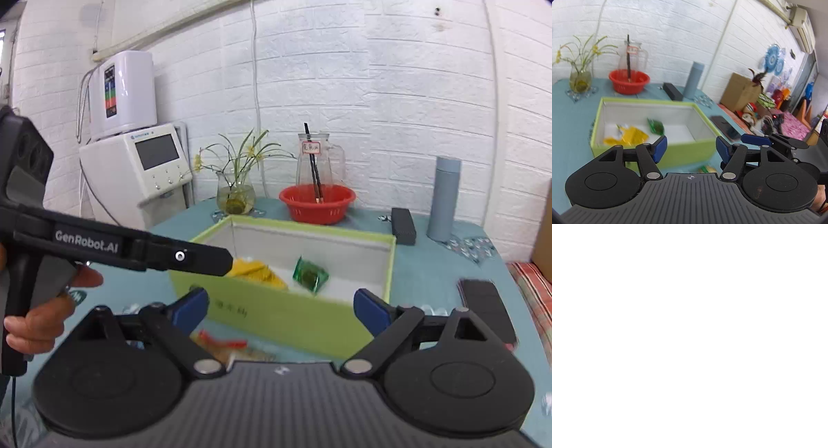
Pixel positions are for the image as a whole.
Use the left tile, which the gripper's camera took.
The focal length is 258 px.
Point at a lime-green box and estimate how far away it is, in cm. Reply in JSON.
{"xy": [286, 317], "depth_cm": 26.4}
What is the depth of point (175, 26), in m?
0.64
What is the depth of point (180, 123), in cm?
80.9
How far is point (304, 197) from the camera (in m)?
0.66
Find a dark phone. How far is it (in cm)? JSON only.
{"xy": [486, 310], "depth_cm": 28.2}
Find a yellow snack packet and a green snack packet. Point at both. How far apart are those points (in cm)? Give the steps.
Yellow snack packet: at (257, 270), depth ≈ 38.3 cm
Green snack packet: at (309, 274), depth ≈ 38.1 cm
Difference across the image ≈ 7.9 cm
Depth difference = 38.3 − 38.1 = 0.2 cm
Total distance = √(difference across the image² + depth difference²) = √(7.9² + 0.2²) = 7.9 cm
